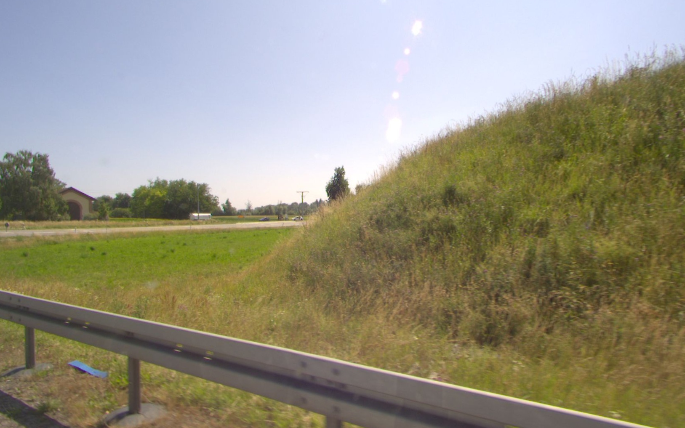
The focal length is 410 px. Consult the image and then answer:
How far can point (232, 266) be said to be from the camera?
30.4 meters

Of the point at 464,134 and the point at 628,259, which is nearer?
the point at 628,259

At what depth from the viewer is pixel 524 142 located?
36.6ft

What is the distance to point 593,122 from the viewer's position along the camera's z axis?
977 cm

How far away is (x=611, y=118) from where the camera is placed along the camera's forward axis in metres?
9.50

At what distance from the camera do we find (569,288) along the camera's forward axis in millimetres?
6640

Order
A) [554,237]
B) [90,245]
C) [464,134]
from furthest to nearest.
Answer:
[90,245]
[464,134]
[554,237]

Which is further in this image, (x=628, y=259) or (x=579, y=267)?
(x=579, y=267)

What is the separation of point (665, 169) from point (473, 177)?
4.33 metres

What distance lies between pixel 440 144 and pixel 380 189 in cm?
317

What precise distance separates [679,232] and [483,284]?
315cm

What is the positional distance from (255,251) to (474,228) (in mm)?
33790

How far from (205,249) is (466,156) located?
3437 centimetres

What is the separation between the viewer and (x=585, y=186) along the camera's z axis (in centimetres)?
840

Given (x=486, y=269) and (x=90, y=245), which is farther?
(x=90, y=245)

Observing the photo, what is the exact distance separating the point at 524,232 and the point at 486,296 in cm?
158

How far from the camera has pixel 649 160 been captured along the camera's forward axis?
7909mm

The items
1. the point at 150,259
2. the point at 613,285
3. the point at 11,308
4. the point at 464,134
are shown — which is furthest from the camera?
the point at 150,259

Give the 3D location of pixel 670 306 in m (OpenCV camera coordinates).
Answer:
(4.61, 1.24, 5.60)

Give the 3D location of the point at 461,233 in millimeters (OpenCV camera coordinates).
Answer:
(2750, 441, 9430)

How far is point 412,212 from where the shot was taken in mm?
11262

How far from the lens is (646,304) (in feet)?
18.5

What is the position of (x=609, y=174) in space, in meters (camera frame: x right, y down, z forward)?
(5.52, -0.78, 8.31)
